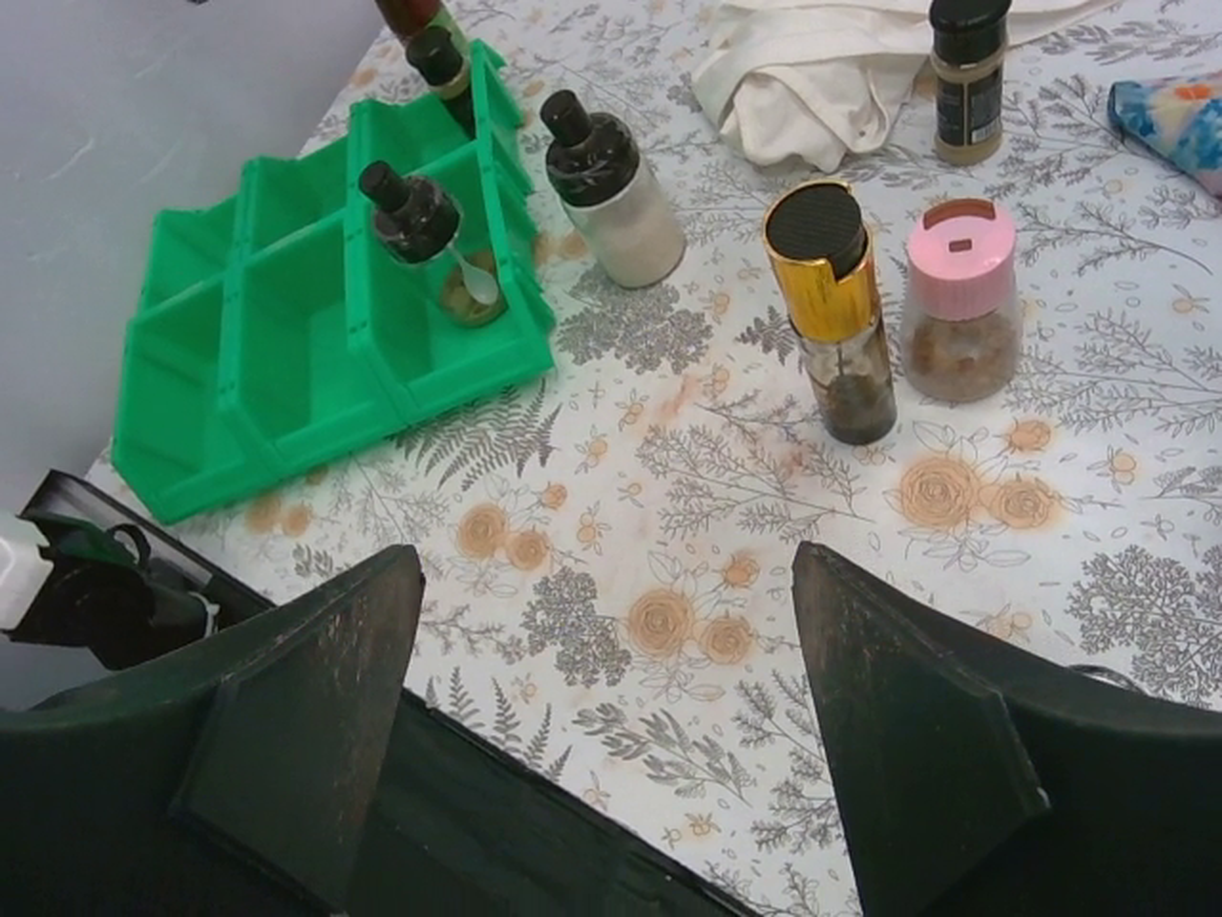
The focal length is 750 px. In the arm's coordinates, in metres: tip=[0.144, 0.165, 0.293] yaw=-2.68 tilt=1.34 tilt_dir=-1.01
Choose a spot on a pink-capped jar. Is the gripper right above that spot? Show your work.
Pink-capped jar: pixel (961, 333)
Where the gripper would land: (827, 727)
Error right in the picture ≈ 0.095 m
Error up in the picture ≈ 0.176 m
Picture right, in the arm's axes = (cos(yaw), sin(yaw)) = (cos(-2.68), sin(-2.68)) = (-0.895, -0.445)
Picture up, in the arm's axes = (-sin(yaw), cos(yaw)) = (0.445, -0.895)
Move = error right × picture right + error up × picture up = 0.095 × (-0.895, -0.445) + 0.176 × (0.445, -0.895) = (-0.007, -0.200) m
Target = tip + move = (0.144, 0.165) + (-0.007, -0.200) = (0.137, -0.035) m
Length of the move = √((-0.007)² + (-0.200)²) = 0.200 m
Lined up (within 0.02 m)? 0.200 ≥ 0.02, so no
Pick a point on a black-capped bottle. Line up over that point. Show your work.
Black-capped bottle: pixel (604, 182)
Where the gripper would land: (827, 727)
Error right in the picture ≈ -0.082 m
Error up in the picture ≈ 0.310 m
Picture right, in the arm's axes = (cos(yaw), sin(yaw)) = (cos(-2.68), sin(-2.68)) = (-0.895, -0.445)
Picture up, in the arm's axes = (-sin(yaw), cos(yaw)) = (0.445, -0.895)
Move = error right × picture right + error up × picture up = -0.082 × (-0.895, -0.445) + 0.310 × (0.445, -0.895) = (0.211, -0.241) m
Target = tip + move = (0.144, 0.165) + (0.211, -0.241) = (0.355, -0.076) m
Length of the move = √(0.211² + (-0.241)²) = 0.320 m
Already lined up (within 0.02 m)? 0.320 ≥ 0.02, so no
